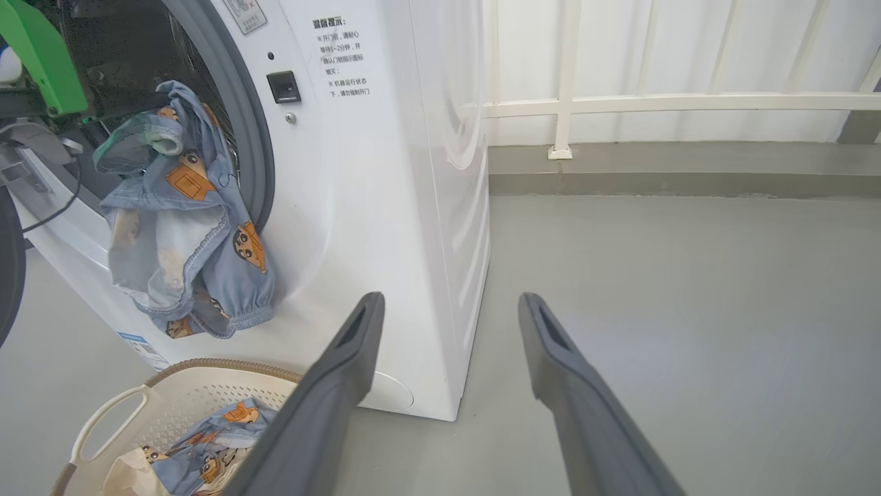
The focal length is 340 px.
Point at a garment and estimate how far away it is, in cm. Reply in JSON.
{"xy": [186, 227], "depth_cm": 31.8}
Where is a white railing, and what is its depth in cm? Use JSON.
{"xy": [654, 103], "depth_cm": 90.0}
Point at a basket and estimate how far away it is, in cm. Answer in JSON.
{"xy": [206, 379], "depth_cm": 48.0}
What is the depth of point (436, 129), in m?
0.299
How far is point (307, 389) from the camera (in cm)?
6.9
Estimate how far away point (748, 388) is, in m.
0.475
